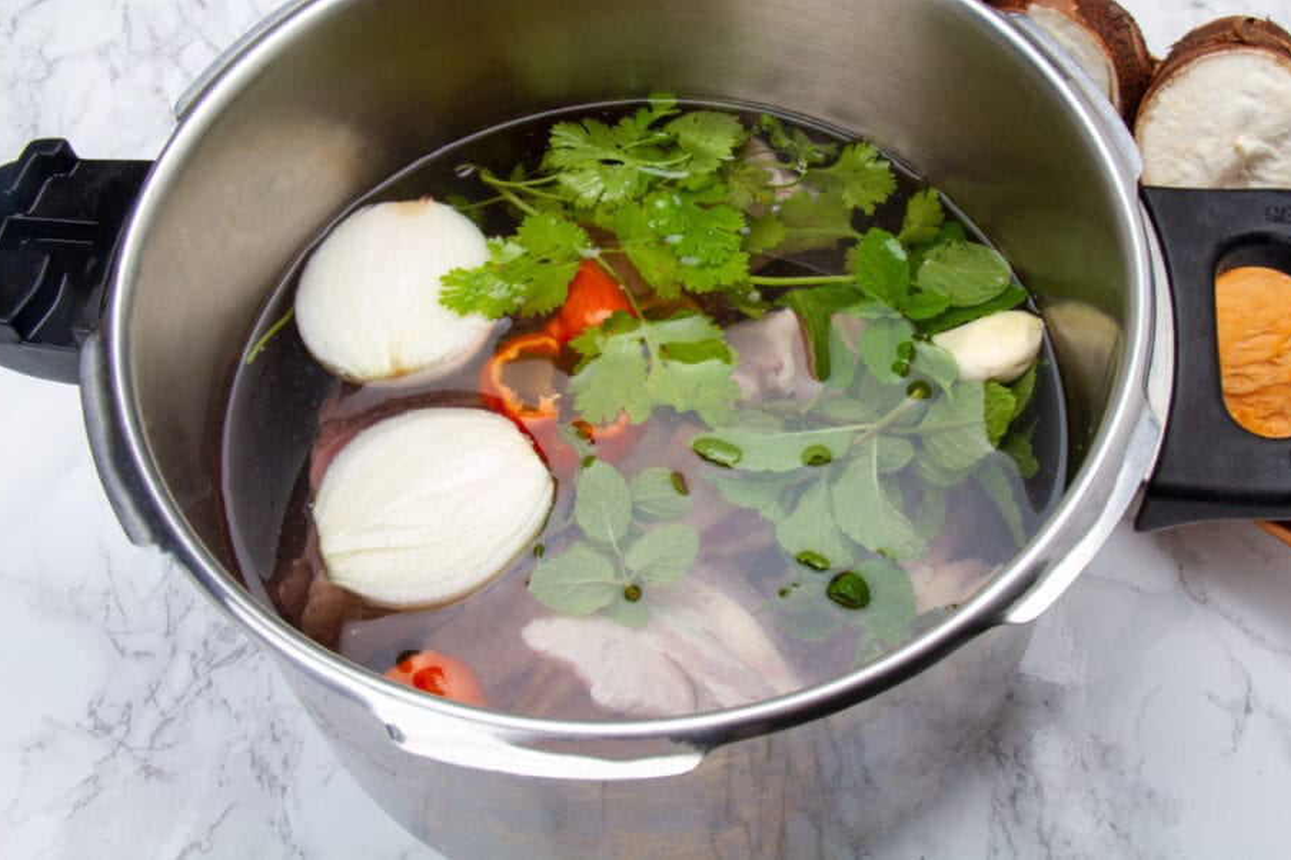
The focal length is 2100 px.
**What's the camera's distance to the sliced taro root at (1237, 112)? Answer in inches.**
Roughly 24.9 in from the viewpoint.

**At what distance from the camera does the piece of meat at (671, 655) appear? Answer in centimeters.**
49.8 cm from the camera.

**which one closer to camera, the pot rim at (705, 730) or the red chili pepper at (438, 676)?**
The pot rim is nearer.

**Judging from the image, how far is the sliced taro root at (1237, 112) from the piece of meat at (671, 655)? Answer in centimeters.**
It comes to 26.0 cm.

